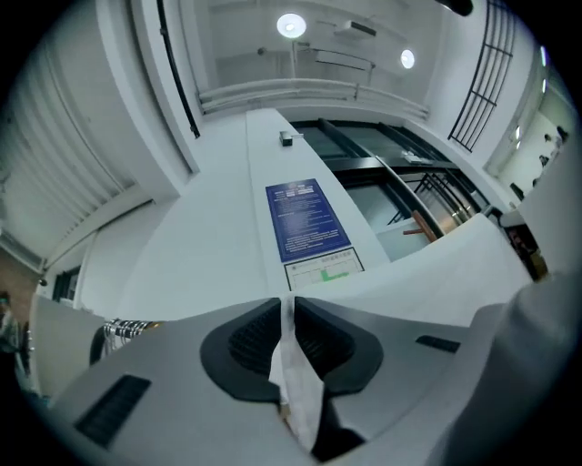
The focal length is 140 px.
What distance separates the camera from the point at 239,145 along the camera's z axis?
114.9 cm

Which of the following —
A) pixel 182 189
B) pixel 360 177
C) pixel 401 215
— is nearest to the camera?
pixel 182 189

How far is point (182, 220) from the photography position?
0.685m

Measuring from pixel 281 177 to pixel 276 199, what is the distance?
18.9 cm

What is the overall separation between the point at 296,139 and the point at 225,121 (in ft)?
5.212

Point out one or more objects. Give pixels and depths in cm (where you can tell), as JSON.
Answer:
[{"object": "blue wall notice", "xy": [305, 219], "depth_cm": 62.7}, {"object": "cloth", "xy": [296, 374]}]

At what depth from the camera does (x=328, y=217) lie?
63.2 centimetres

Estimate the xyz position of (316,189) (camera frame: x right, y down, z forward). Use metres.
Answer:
(0.152, -0.221, 0.737)

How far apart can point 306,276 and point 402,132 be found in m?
4.735

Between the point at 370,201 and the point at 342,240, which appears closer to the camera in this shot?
the point at 342,240

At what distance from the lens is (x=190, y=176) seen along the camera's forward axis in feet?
3.060

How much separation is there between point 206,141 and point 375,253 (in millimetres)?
1945

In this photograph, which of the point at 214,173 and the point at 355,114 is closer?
the point at 214,173

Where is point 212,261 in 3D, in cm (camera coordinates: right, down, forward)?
(-33.3, 13.8, 54.4)

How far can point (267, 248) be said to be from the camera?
0.563 m

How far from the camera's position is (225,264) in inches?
21.02

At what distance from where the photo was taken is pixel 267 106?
2.132 m

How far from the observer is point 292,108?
2.187 metres
